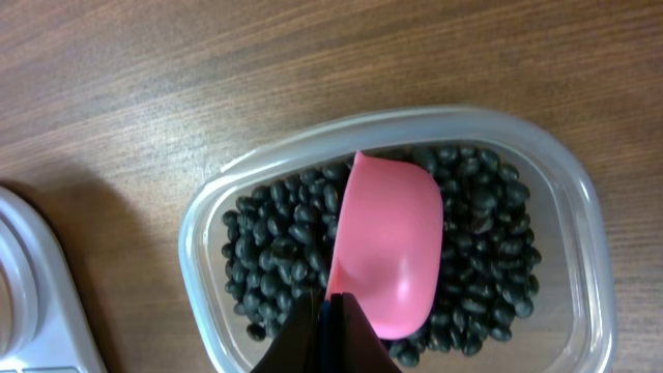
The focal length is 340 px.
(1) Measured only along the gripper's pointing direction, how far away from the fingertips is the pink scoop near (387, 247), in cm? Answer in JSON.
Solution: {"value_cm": 2.3}
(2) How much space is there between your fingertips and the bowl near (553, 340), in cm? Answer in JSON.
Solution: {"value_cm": 15.9}
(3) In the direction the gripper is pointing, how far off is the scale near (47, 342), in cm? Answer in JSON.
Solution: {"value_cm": 11.4}
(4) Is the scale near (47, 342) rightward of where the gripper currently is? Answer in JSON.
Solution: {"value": false}
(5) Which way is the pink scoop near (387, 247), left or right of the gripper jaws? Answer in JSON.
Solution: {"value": "right"}
